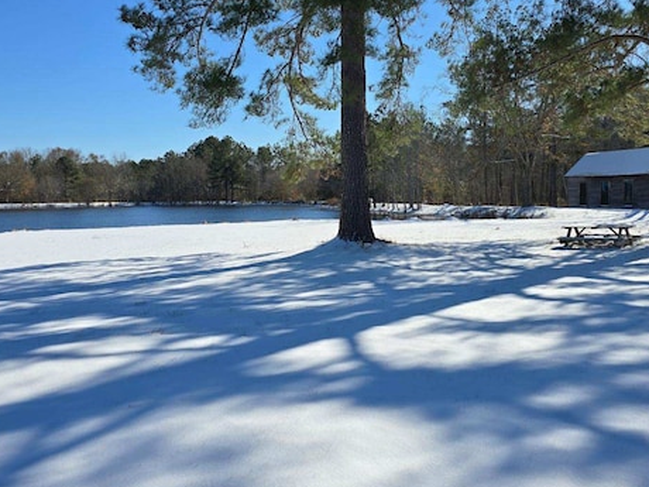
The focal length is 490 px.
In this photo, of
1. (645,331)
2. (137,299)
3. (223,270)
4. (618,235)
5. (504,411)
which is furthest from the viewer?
(618,235)

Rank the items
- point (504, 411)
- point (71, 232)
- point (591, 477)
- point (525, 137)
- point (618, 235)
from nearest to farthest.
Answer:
1. point (591, 477)
2. point (504, 411)
3. point (618, 235)
4. point (71, 232)
5. point (525, 137)

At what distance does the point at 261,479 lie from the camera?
2.01 metres

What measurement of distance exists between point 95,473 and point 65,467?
0.15 m

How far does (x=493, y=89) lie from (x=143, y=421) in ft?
29.9

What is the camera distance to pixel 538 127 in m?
15.4

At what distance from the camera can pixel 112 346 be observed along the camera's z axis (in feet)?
12.1

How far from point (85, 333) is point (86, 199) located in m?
81.8

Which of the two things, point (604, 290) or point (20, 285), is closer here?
point (604, 290)

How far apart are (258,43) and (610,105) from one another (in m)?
7.48

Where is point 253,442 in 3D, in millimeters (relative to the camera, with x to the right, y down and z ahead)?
(-326, 913, 2285)

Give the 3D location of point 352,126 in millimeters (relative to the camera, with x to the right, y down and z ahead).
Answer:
(537, -2263, 9306)

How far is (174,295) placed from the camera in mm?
5548

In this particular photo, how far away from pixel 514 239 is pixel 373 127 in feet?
14.3

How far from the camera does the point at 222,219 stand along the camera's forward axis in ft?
112

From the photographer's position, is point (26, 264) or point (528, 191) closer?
point (26, 264)

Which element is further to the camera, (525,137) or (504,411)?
(525,137)

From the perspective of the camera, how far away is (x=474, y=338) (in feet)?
12.4

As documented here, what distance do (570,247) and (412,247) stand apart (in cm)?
301

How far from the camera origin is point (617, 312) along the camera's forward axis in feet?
14.3

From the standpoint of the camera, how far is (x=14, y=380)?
121 inches

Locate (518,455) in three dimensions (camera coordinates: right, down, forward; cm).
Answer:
(84, 91, 213)

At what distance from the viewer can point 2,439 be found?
2.37 meters
